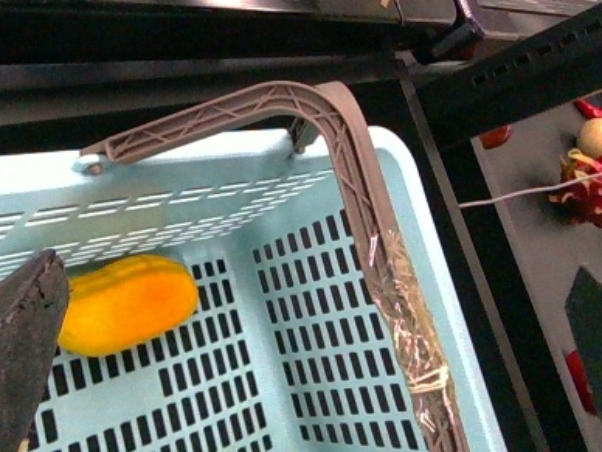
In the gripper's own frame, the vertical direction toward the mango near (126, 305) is down.
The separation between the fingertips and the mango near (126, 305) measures 36 cm.
